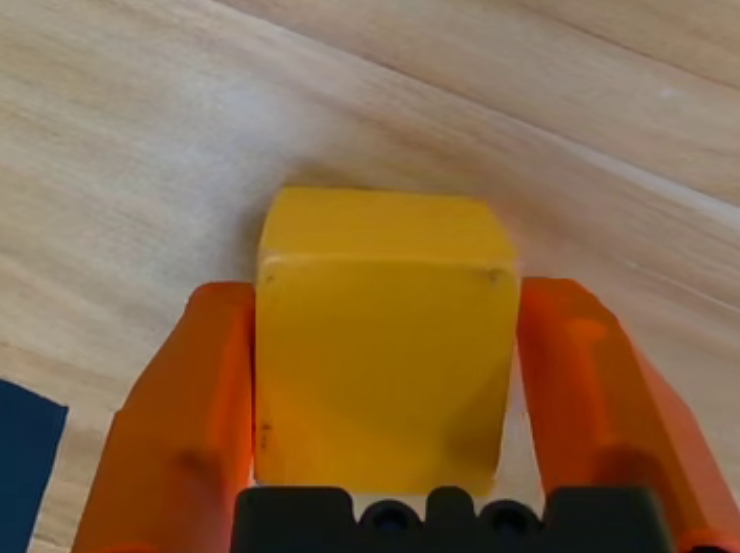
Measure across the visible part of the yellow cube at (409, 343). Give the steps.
Physical span ≈ 4.0 cm
Edges: (257, 336), (512, 348)
Span in pixels = sqrt((512 - 257)^2 + (348 - 336)^2) = 255 px
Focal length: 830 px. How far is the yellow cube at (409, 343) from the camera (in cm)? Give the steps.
Distance from the camera = focal length * physical span / span in pixels = 830 * 4.0 / 255 = 13.0 cm
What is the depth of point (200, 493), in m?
0.099
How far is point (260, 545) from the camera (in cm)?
7.6
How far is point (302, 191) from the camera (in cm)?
15.2
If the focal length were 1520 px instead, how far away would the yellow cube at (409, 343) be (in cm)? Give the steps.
Distance from the camera = focal length * physical span / span in pixels = 1520 * 4.0 / 255 = 23.8 cm
